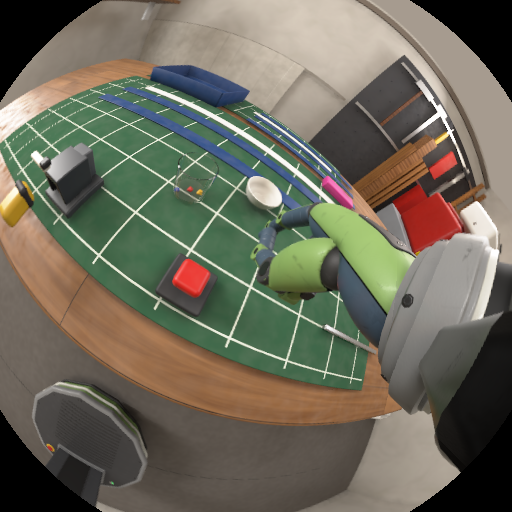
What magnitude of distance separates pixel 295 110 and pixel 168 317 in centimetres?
272.6

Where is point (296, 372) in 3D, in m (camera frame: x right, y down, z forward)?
(0.096, 0.277, 0.358)

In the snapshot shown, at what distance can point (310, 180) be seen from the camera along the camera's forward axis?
0.755m

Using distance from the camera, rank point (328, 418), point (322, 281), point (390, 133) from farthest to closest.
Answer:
point (390, 133), point (328, 418), point (322, 281)

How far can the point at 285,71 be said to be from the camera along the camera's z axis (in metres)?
1.391

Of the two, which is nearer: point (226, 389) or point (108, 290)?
point (108, 290)

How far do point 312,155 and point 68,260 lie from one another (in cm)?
117.9

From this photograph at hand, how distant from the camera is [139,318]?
0.260 meters

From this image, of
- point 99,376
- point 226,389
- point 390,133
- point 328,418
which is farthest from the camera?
point 390,133

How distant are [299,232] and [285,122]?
2388mm

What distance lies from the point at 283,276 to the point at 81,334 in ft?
1.166

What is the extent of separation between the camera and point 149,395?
656 mm

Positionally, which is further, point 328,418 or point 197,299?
point 328,418

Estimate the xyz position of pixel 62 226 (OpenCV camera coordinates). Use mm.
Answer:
(-396, -60, 210)

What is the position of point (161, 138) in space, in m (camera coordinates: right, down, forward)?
(-0.292, -0.363, 0.419)

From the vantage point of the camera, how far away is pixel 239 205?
1.531ft

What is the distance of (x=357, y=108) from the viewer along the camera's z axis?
1.443 meters

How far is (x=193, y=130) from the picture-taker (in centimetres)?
50.3

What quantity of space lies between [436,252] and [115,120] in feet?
2.524

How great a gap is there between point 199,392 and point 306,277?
32.5cm

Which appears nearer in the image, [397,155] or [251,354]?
[251,354]

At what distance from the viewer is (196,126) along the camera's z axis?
0.521 meters

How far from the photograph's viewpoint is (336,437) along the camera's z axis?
3.358 feet
